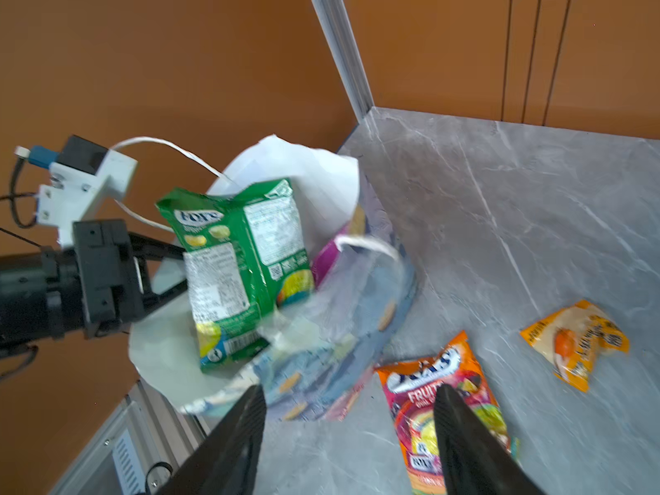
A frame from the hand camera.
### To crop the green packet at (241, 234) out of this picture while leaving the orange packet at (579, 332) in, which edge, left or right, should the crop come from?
left

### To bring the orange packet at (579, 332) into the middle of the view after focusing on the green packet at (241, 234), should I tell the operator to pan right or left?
right

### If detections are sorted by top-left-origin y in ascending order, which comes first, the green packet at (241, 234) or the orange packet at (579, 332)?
the green packet

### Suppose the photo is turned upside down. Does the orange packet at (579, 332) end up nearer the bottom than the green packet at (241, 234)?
no

